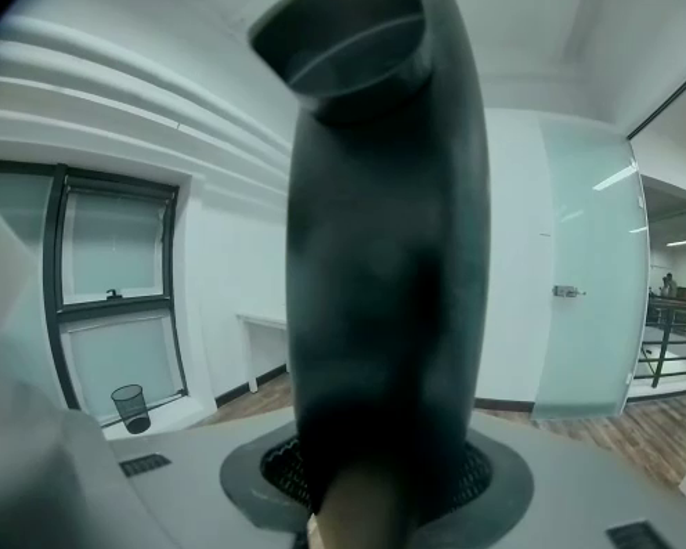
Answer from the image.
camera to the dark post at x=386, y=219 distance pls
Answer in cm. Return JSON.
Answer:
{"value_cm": 4.9}
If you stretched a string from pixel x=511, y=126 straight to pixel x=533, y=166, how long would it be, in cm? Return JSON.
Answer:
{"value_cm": 39.5}
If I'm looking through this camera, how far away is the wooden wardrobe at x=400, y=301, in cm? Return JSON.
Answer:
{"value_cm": null}
